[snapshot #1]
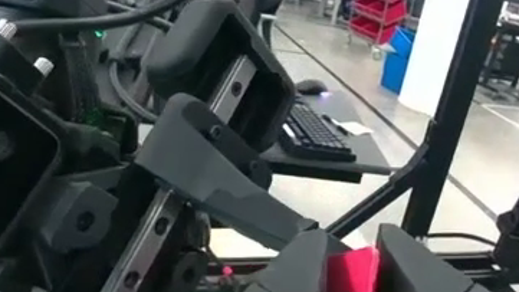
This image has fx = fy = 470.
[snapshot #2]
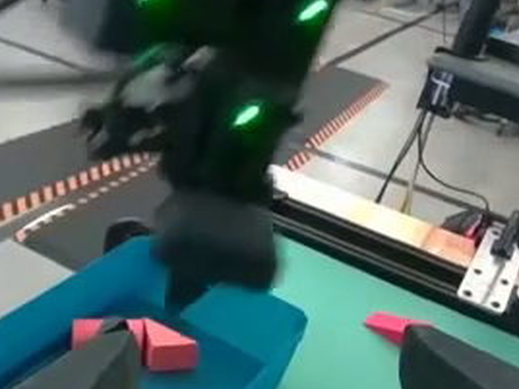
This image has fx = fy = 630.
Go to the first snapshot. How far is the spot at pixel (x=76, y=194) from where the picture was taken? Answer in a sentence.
In camera coordinates, the spot at pixel (x=76, y=194) has a depth of 0.15 m.
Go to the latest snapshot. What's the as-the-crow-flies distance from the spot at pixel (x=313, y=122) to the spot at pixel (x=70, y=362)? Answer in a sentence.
The vector from the spot at pixel (x=313, y=122) to the spot at pixel (x=70, y=362) has a length of 3.29 m.
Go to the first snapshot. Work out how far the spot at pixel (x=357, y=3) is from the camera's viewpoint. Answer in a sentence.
The range from the camera to the spot at pixel (x=357, y=3) is 5.64 m.
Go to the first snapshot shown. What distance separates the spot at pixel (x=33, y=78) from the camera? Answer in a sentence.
As far as I can tell, the spot at pixel (x=33, y=78) is 0.16 m from the camera.
